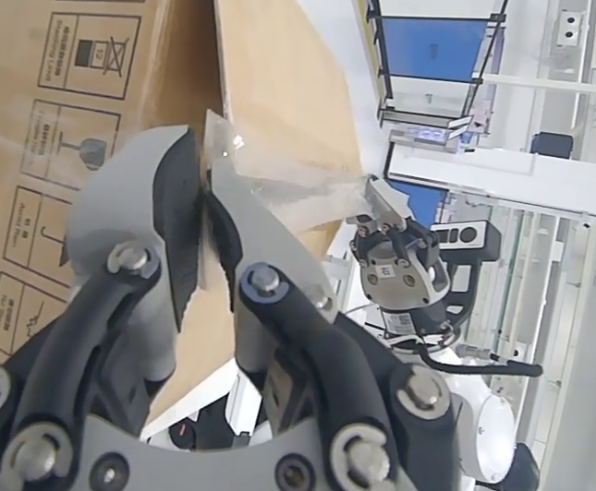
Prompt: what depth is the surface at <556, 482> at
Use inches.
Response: Approximately 234.7 inches

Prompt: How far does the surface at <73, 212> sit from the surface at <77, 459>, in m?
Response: Approximately 0.054 meters

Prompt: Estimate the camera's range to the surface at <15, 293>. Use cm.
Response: Approximately 17.5 centimeters

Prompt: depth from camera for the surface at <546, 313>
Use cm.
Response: Approximately 624.3 centimeters

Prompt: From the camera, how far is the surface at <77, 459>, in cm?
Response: Approximately 6.1 centimeters

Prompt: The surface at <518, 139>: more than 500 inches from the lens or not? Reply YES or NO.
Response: NO

